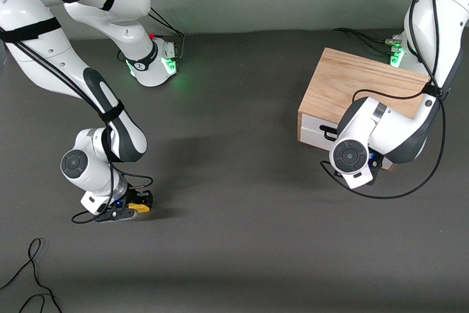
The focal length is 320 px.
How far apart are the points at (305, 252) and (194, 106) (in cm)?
68.7
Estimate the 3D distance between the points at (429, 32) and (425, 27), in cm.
1.3
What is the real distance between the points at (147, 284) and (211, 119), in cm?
61.2
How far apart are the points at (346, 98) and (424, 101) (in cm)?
34.2
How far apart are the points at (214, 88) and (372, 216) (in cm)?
76.5
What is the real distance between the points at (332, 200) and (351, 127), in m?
0.455
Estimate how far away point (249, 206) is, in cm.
108.1
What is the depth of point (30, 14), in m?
0.610
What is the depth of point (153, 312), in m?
0.975
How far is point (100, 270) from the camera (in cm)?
101.8
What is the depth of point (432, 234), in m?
1.018
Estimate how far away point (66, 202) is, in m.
1.111
